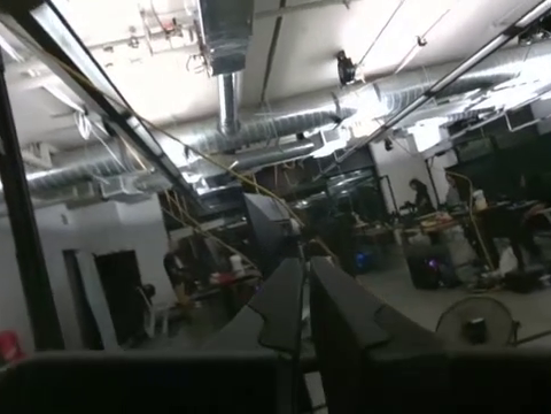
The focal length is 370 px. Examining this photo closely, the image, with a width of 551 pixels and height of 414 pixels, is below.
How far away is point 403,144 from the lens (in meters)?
5.601

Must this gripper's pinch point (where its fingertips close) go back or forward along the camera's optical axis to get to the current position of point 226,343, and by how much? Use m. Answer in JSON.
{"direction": "back", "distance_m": 0.050}

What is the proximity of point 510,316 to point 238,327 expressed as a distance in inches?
121.64

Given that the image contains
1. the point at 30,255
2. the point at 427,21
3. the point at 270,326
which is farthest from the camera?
the point at 427,21

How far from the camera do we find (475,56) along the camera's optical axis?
333.3 cm

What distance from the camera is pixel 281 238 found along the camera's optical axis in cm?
130.3

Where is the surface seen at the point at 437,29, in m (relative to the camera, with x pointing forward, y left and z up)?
(3.741, -1.629, 1.778)

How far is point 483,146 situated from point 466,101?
0.669 m

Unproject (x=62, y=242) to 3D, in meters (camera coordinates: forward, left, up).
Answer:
(4.454, 2.581, -0.425)

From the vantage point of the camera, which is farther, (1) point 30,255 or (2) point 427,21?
(2) point 427,21

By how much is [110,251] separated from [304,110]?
305.5cm

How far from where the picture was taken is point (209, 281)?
487.5cm

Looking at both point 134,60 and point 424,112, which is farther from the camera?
point 424,112

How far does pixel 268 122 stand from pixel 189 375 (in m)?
4.867

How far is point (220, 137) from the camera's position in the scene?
4660 millimetres

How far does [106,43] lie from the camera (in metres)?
2.522

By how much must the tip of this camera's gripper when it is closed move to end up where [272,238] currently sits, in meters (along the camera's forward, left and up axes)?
(1.131, 0.019, -0.086)

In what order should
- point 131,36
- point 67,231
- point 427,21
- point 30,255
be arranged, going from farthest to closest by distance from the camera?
point 67,231
point 427,21
point 131,36
point 30,255

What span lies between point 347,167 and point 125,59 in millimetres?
3749

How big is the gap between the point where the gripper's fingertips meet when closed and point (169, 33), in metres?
2.921

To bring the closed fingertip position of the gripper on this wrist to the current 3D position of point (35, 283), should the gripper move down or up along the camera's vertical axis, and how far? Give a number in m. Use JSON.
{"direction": "down", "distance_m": 0.122}

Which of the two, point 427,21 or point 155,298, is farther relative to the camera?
point 155,298

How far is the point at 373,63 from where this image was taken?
4.325m

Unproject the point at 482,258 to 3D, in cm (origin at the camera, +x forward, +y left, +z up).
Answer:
(470.1, -262.2, -64.7)

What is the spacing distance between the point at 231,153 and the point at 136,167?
1327 millimetres

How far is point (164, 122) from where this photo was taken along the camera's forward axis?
4061mm

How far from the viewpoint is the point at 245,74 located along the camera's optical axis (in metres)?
3.838
